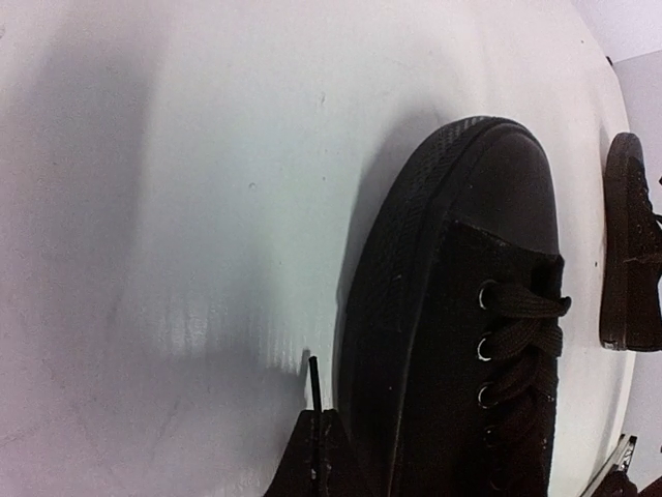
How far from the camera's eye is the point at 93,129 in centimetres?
7.7

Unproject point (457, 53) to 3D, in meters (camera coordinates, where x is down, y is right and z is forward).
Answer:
(-0.101, 0.073, 0.161)

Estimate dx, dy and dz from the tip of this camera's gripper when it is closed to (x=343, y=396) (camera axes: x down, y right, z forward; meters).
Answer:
(-0.003, 0.007, 0.011)

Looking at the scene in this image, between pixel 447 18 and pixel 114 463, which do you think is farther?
pixel 447 18

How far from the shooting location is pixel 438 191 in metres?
0.10

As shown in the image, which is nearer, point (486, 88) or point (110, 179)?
point (110, 179)

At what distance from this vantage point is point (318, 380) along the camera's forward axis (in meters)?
0.11

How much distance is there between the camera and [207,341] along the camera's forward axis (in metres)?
0.09

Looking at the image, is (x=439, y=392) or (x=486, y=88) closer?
(x=439, y=392)

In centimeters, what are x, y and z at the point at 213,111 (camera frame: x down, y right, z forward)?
(-3.8, -3.2, 9.5)

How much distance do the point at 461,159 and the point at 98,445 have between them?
134mm

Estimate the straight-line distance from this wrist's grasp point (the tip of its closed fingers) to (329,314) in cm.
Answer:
3.4

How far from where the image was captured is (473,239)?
94 millimetres

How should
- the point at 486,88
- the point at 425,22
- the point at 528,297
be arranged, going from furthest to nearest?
the point at 486,88
the point at 425,22
the point at 528,297

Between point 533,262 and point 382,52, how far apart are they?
0.333 feet

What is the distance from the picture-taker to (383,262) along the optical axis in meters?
0.10

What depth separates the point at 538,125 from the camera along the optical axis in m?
0.21

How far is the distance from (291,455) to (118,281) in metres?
0.06

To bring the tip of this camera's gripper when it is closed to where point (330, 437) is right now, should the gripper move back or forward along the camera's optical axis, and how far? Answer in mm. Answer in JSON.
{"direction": "back", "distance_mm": 18}

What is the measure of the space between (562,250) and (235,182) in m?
0.23

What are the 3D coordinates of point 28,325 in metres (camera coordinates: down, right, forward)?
(0.021, -0.075, 0.066)

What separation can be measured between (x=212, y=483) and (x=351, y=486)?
0.06 m

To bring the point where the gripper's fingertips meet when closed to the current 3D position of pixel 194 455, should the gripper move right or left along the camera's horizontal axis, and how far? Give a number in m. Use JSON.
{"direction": "left", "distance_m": 0.038}

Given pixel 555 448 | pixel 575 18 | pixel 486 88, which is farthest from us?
pixel 575 18

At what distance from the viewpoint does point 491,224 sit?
0.322 ft

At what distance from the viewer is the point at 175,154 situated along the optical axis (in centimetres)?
8.9

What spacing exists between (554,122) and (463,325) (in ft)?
0.76
